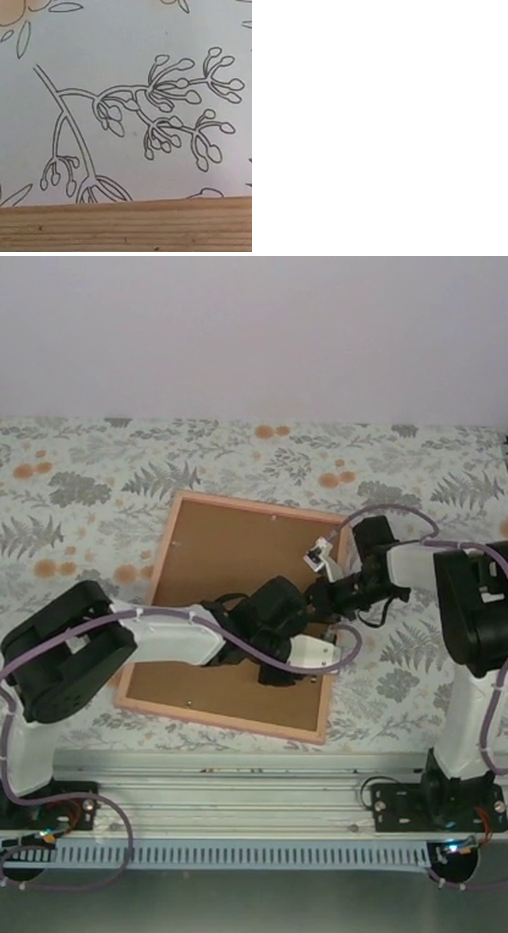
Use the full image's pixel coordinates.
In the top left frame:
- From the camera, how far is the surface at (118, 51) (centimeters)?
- The surface at (118, 51) sits about 14.2 cm away.
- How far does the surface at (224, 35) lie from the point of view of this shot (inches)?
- 5.2 in, roughly.
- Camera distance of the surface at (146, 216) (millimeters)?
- Its depth is about 105 mm.
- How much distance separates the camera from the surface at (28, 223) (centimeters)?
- 11.6 cm.
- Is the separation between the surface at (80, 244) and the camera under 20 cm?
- Yes.
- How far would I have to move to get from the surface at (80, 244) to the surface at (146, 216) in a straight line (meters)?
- roughly 0.015 m
